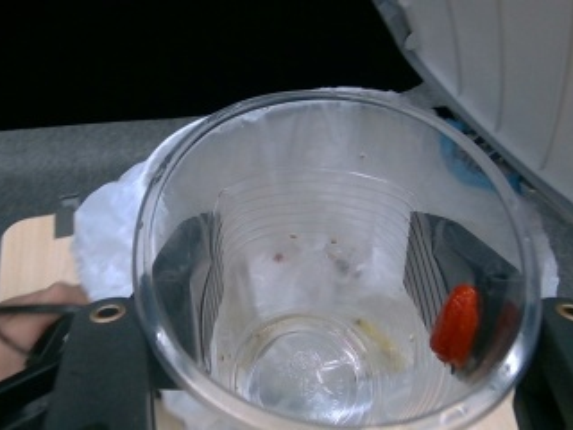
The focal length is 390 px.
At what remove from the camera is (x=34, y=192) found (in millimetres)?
1195

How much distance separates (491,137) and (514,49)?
0.075m

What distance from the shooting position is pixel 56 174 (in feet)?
4.076

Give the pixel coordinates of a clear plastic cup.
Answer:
(332, 215)

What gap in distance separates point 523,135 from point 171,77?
1074 mm

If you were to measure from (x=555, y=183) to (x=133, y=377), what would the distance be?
220mm

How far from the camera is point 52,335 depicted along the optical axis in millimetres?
255

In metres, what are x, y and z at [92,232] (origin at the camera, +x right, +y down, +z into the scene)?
(-0.107, 0.009, 0.211)

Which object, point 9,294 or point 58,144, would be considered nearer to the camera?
point 9,294

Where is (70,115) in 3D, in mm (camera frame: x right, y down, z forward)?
(-660, -304, 1169)

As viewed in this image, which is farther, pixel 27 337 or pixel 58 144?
pixel 58 144

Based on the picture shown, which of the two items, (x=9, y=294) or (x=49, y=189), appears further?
(x=49, y=189)

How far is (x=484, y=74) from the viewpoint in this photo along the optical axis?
0.646 feet

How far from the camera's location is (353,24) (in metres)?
1.039

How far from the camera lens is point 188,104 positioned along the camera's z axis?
1198 mm

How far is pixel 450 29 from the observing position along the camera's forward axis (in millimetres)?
198

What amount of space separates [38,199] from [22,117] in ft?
0.824

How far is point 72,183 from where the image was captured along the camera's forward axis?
4.031ft
